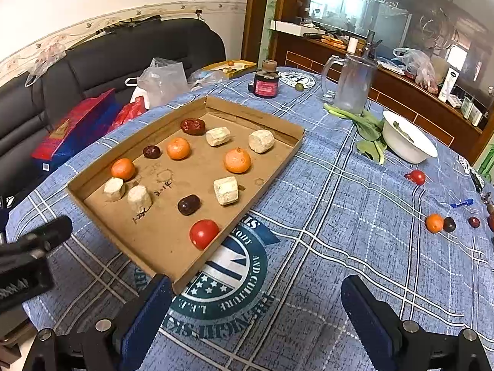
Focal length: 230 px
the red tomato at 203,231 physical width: 30 millimeters.
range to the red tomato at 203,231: 223 millimeters.
